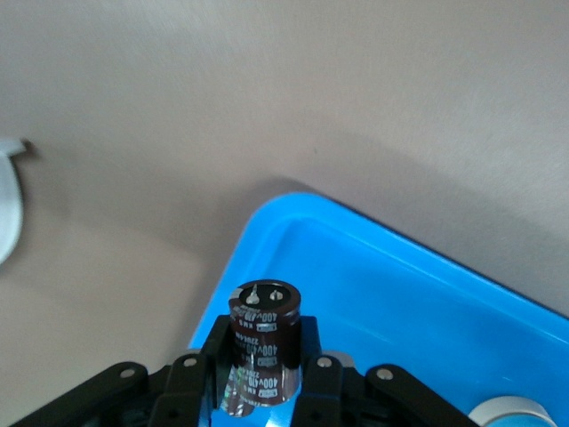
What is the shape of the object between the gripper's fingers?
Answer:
It is a cylinder.
Estimate the real-world distance between the electrolytic capacitor located at (263, 342) and the point at (321, 20). (Unit: cm)
Answer:
17.9
What's the depth to the point at (205, 18) in cm?
Answer:
20.6
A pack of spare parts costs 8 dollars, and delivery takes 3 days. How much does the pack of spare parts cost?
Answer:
The pack of spare parts costs 8 dollars.
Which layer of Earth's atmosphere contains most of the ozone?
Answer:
The stratosphere
What distance is the electrolytic capacitor located at (263, 342) from the camera at in cm?
Answer:
13.5
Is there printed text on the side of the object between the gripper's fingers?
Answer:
Yes, there is printed text on its side.
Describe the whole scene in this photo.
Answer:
A black gripper holds a dark brown capacitor with pale printing on its side, above a bright blue tray. The tray rests on a plain beige-grey surface. Parts of white, rounded objects show at the left edge and in the bottom right corner.
